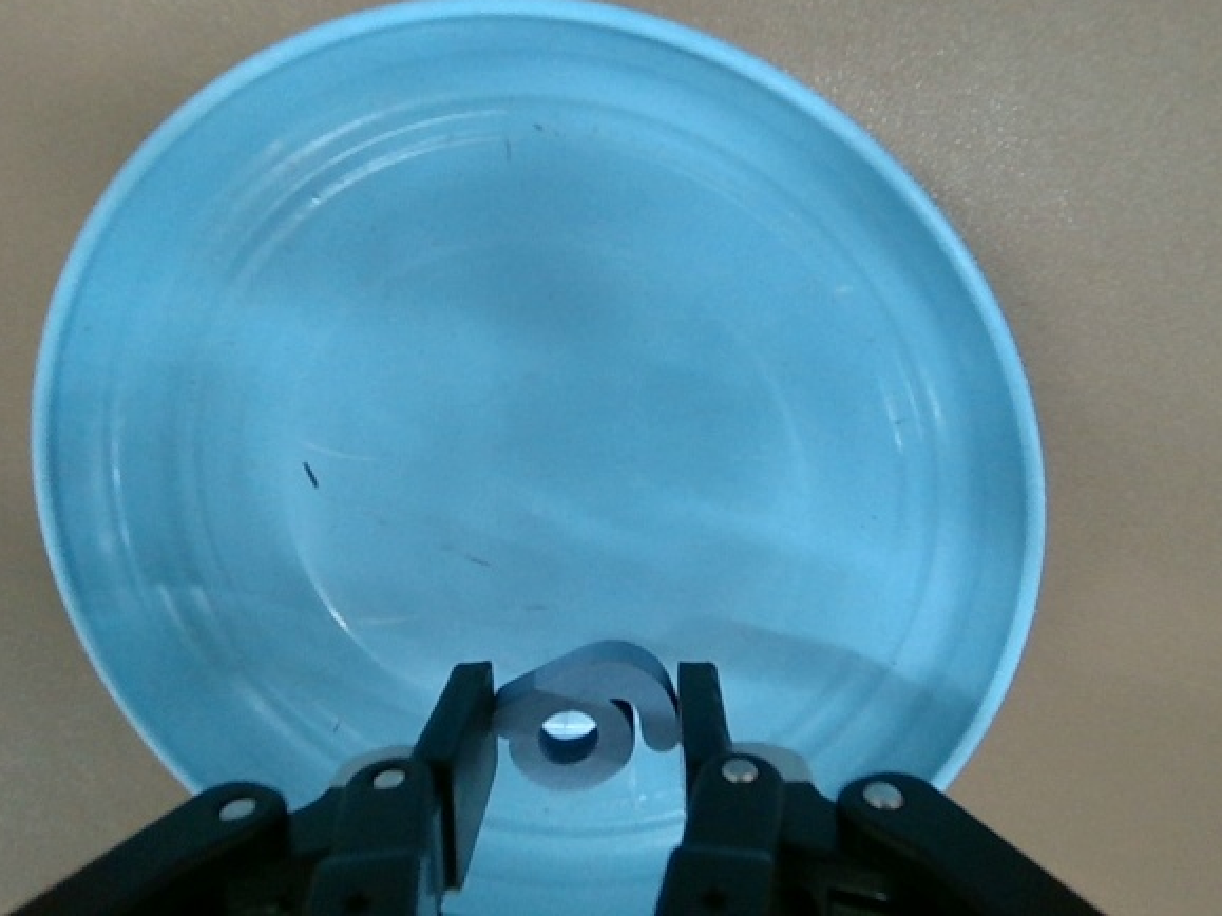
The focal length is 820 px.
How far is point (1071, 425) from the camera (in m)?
0.165
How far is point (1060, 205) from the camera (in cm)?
15.4
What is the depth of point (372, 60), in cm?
14.1
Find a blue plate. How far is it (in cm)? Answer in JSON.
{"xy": [277, 326], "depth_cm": 17.2}
